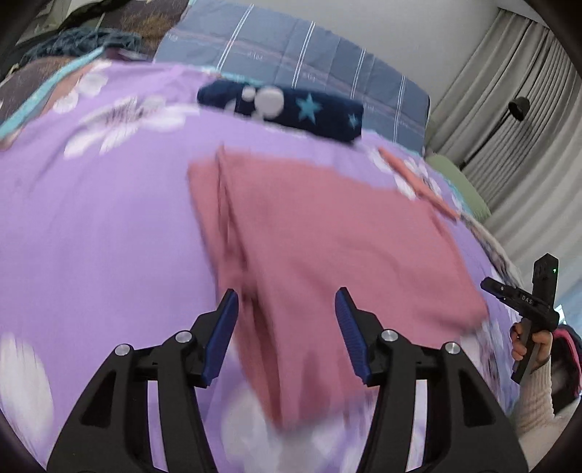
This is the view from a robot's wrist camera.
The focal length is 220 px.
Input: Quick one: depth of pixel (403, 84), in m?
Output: 0.973 m
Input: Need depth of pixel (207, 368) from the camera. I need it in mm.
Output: 63 mm
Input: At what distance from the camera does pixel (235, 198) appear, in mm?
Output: 200 mm
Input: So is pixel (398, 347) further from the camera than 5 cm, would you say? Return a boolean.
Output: true
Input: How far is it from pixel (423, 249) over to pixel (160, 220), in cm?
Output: 34.6 cm
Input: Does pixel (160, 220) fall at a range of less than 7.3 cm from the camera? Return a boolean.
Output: false
